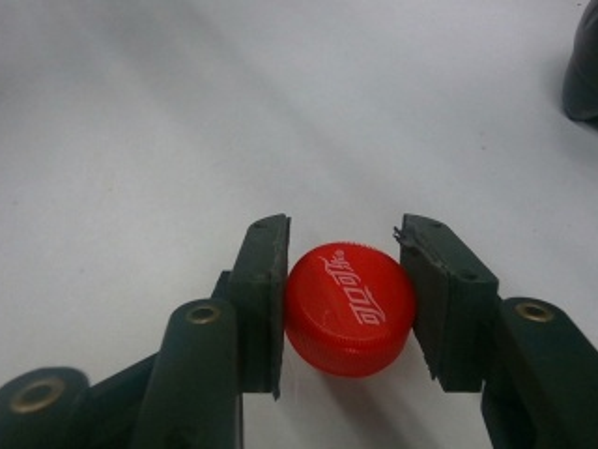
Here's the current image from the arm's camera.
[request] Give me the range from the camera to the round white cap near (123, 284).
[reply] The camera can't see the round white cap from here.
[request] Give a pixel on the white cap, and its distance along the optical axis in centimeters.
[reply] I can't tell, because I don't see any white cap.
[request] What's the z-distance of the red bottle cap near (348, 309) from the camera?
[reply] Around 7.3 cm
[request] For this image, determine the depth of point (509, 332).
[reply] Around 6.0 cm
[request] How far is it from point (221, 227) over to point (268, 298)?
[reply] Around 7.1 cm
